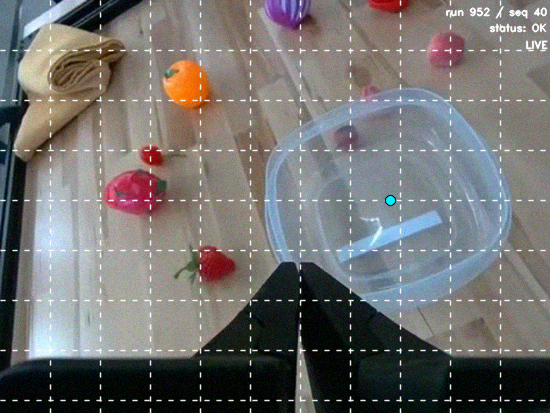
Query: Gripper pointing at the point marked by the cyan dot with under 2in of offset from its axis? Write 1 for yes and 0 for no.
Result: 0
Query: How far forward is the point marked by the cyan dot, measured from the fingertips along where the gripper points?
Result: 8.3in
